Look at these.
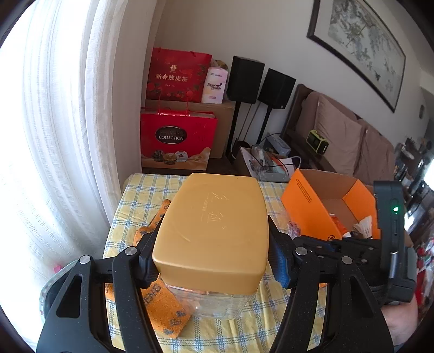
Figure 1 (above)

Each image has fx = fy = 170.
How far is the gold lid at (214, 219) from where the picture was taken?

The distance between the lens and the gold lid at (214, 219) is 91 millimetres.

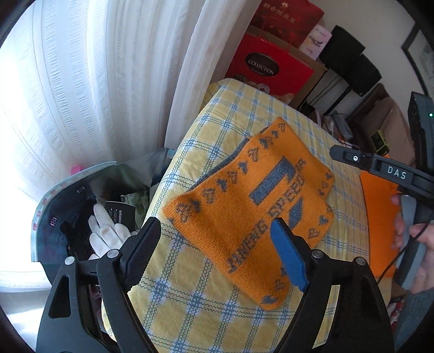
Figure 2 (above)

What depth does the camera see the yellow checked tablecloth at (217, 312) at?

The distance between the lens and the yellow checked tablecloth at (217, 312) is 101 millimetres.

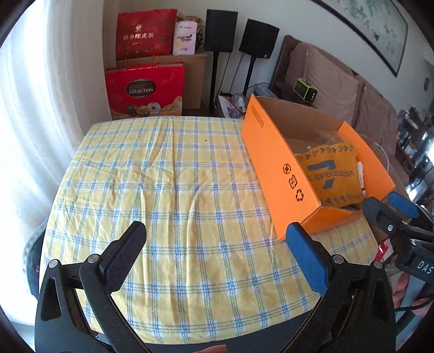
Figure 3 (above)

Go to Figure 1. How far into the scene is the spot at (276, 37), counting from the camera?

The spot at (276, 37) sits 735 millimetres from the camera.

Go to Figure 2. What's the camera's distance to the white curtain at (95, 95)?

In camera coordinates, the white curtain at (95, 95) has a depth of 188 millimetres.

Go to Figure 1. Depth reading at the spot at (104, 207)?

Seen from the camera, the spot at (104, 207) lies at a depth of 337 millimetres.

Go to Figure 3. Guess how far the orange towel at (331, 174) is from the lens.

The range from the camera to the orange towel at (331, 174) is 226 millimetres.

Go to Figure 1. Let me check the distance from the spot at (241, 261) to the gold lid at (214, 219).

distance from the spot at (241, 261) to the gold lid at (214, 219) is roughly 29 millimetres

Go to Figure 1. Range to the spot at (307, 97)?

The distance between the lens and the spot at (307, 97) is 926 millimetres.

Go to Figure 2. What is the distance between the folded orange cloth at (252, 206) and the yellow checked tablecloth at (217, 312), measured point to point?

From the folded orange cloth at (252, 206) to the yellow checked tablecloth at (217, 312) it is 99 millimetres.

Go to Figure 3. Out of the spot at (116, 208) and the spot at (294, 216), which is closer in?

Between the spot at (294, 216) and the spot at (116, 208), the nearer to the camera turns out to be the spot at (294, 216).

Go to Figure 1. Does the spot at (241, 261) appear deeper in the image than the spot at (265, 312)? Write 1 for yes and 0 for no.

0

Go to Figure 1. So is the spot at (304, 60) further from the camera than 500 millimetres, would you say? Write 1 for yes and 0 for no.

1

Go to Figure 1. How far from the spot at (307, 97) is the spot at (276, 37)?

The estimated distance from the spot at (307, 97) to the spot at (276, 37) is 460 millimetres.

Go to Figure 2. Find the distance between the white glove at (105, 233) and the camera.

The camera depth at the white glove at (105, 233) is 251 millimetres.

